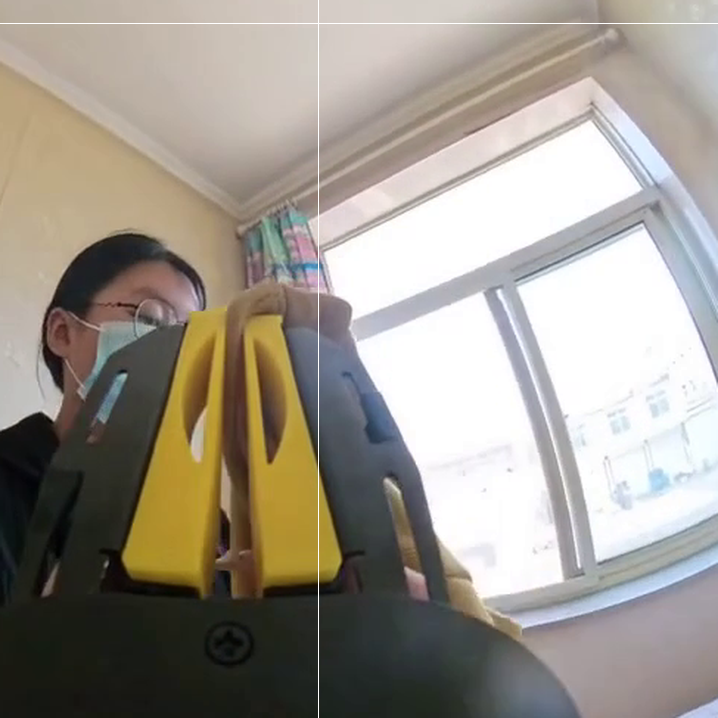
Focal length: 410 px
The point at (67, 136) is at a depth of one hundred ten centimetres.
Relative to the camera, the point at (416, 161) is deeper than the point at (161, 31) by seventy-two centimetres.
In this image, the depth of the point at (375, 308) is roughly two hundred five centimetres.
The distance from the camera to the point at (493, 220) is one hundred ninety-three centimetres.
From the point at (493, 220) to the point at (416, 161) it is forty-six centimetres.
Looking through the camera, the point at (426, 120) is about one hundred eighty-one centimetres away.
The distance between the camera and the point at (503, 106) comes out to one hundred seventy-one centimetres.
